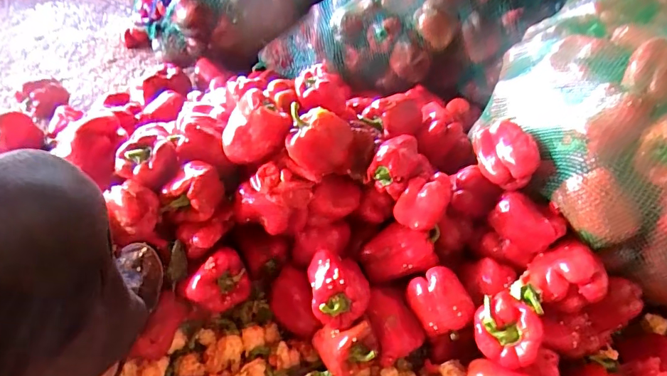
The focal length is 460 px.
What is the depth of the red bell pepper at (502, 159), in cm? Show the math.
Edge pixels: (506, 119), (506, 190)
Physical size ≈ 11.4 cm
Size in the image = 190 − 119 = 71 px
Distance from the camera = focal length × physical size / size in the image = 460 × 11.4 / 71 = 73.9 cm
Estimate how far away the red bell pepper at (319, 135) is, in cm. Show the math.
Edge pixels: (319, 106), (319, 176)
Physical size ≈ 10.8 cm
Size in the image = 176 − 106 = 70 px
Distance from the camera = focal length × physical size / size in the image = 460 × 10.8 / 70 = 71.0 cm
